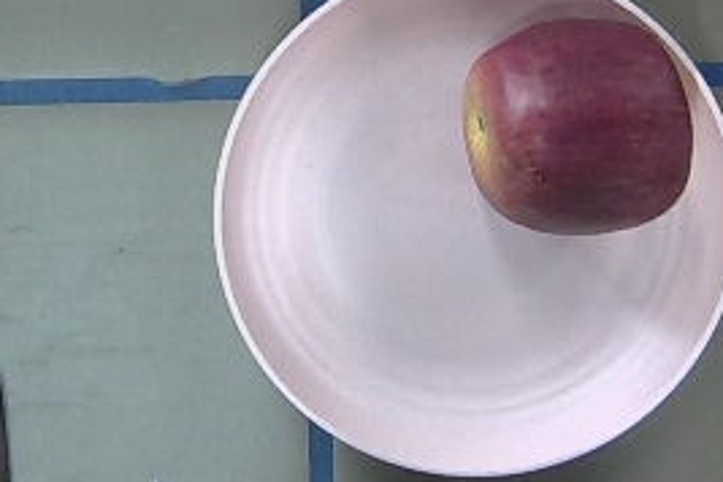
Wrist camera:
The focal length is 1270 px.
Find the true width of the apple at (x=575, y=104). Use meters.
about 0.078 meters

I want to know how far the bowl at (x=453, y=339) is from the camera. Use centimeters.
about 50.2 centimeters

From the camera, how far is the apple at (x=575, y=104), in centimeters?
about 41.8 centimeters

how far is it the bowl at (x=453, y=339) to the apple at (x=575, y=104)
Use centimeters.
about 12.9 centimeters

